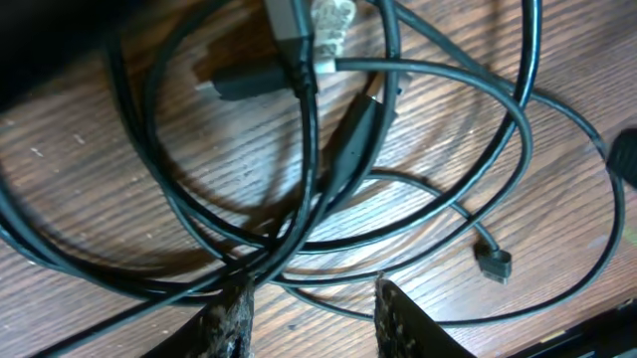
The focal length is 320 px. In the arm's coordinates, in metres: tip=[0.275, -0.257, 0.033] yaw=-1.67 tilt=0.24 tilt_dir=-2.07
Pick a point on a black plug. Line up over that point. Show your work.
Black plug: at (494, 260)
Going straight down, the gripper lands at: (300, 235)
Gap right in the image ≈ 0.102 m
Gap up in the image ≈ -0.043 m
Image right, in the arm's axes = (cos(yaw), sin(yaw)) = (cos(-1.67), sin(-1.67)) = (-0.099, -0.995)
Image up, in the arm's axes = (-sin(yaw), cos(yaw)) = (0.995, -0.099)
Move = gap right × image right + gap up × image up = 0.102 × (-0.099, -0.995) + (-0.043) × (0.995, -0.099) = (-0.053, -0.097) m
Target = tip + move = (0.275, -0.257) + (-0.053, -0.097) = (0.222, -0.354) m
Length of the move = √((-0.053)² + (-0.097)²) = 0.111 m
Lined up before moving (within 0.02 m)? 0.111 ≥ 0.02, so no
